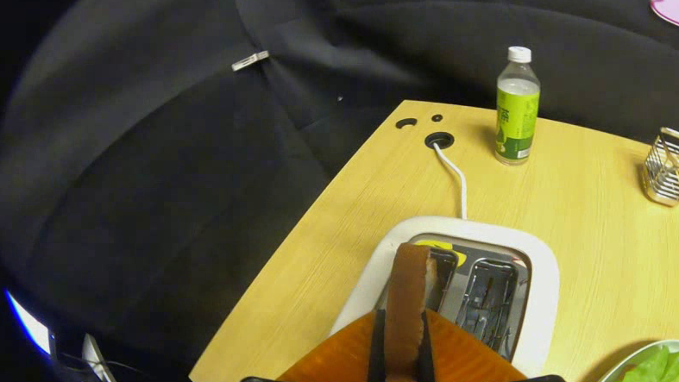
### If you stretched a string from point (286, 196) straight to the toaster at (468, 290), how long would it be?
27.7 inches

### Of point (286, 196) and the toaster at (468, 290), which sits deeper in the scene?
point (286, 196)

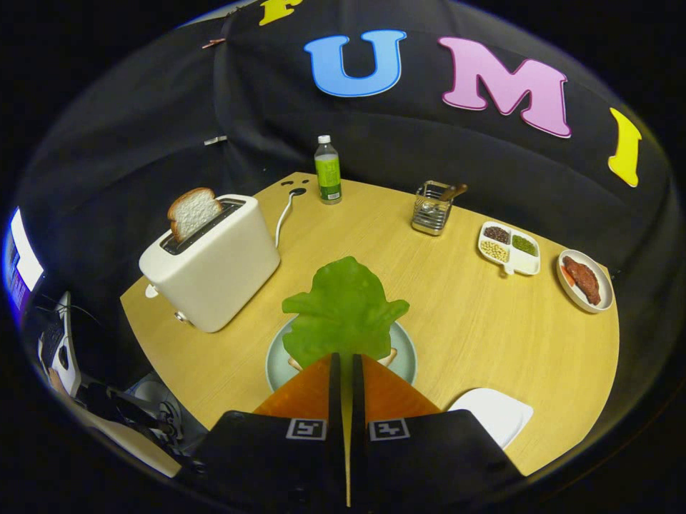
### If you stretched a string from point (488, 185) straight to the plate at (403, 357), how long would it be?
21.9 inches

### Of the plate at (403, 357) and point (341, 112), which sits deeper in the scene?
point (341, 112)

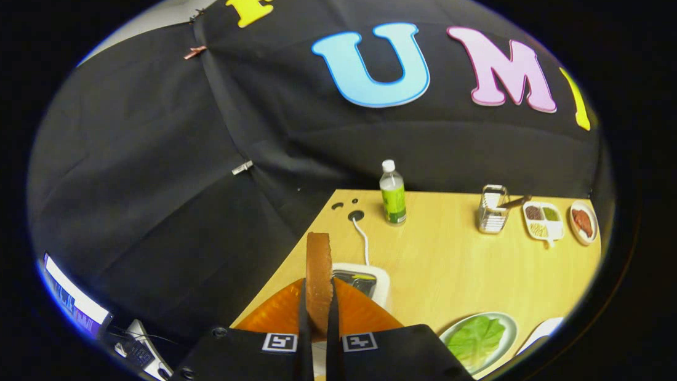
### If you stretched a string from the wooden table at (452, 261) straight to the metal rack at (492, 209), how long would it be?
6.9 inches

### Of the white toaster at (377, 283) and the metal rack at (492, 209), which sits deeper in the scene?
the metal rack

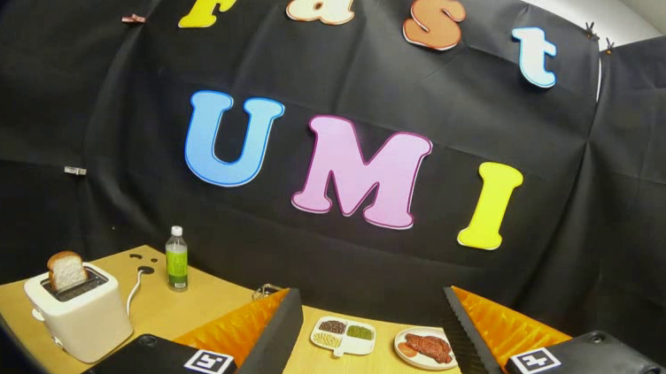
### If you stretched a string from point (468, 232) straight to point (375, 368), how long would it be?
19.9 inches

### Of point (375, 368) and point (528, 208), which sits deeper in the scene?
point (528, 208)

